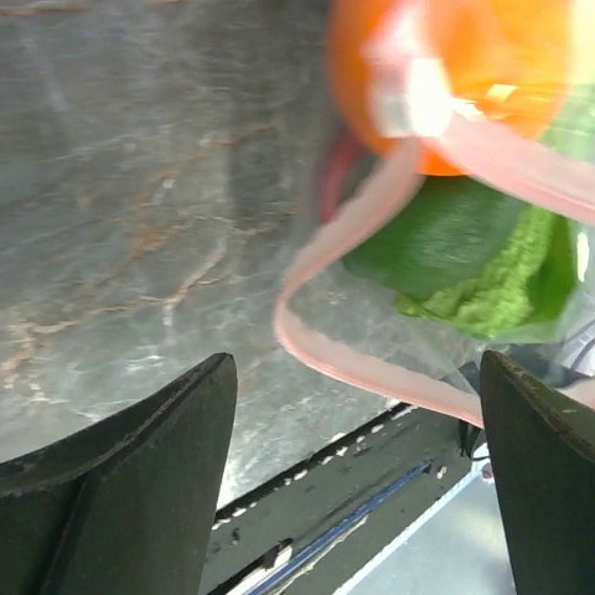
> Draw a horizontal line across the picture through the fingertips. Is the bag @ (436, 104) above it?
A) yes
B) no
A) yes
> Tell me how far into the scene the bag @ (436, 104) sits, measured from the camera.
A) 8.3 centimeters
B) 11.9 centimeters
B) 11.9 centimeters
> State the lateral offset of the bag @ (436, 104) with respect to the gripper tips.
Right: 1.9 centimeters
